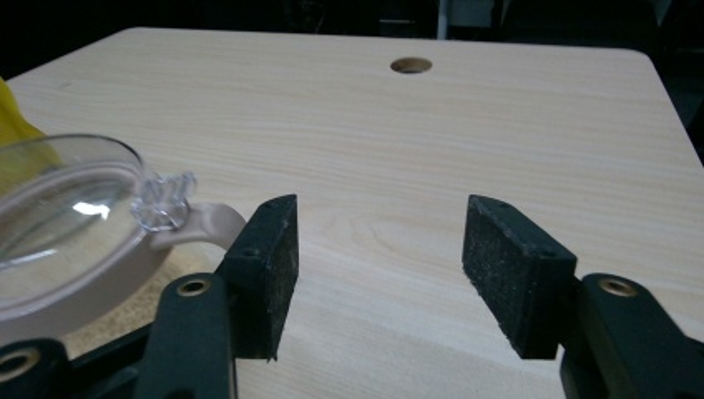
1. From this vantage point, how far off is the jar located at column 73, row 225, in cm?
Roughly 16.8 centimeters from the viewpoint.
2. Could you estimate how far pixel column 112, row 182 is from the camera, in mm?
It's roughly 161 millimeters from the lens.
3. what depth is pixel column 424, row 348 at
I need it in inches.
Pixel column 424, row 348 sits about 7.2 inches away.
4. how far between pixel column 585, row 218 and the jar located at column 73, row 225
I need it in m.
It comes to 0.291 meters.
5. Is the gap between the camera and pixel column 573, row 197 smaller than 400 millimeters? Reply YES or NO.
YES
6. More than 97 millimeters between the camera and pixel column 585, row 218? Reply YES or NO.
YES
